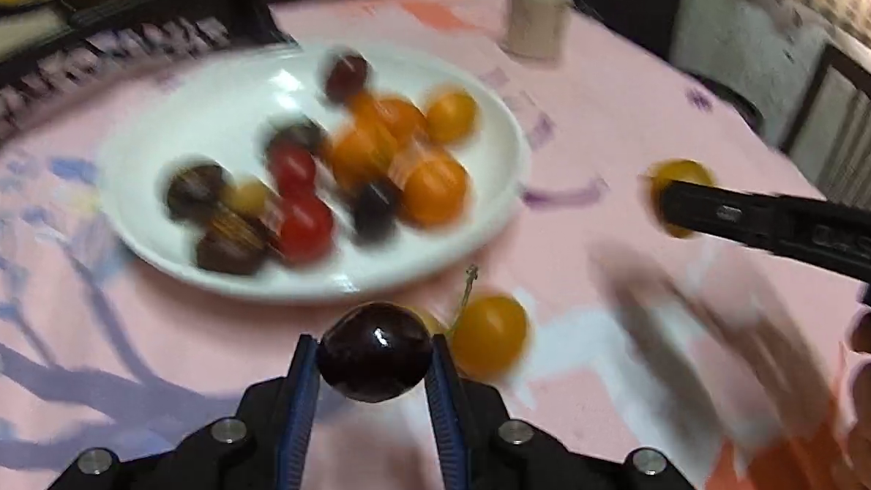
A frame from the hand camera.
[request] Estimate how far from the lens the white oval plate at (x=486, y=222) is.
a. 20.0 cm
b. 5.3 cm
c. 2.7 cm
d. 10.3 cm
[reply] a. 20.0 cm
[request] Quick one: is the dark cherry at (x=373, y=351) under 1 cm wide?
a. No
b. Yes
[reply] a. No
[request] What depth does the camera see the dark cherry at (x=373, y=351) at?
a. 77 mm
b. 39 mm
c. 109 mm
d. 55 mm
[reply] c. 109 mm
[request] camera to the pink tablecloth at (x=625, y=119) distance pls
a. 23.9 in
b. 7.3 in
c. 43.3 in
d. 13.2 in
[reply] d. 13.2 in
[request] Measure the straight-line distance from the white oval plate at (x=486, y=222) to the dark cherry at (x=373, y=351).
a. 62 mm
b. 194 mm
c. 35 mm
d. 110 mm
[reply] d. 110 mm
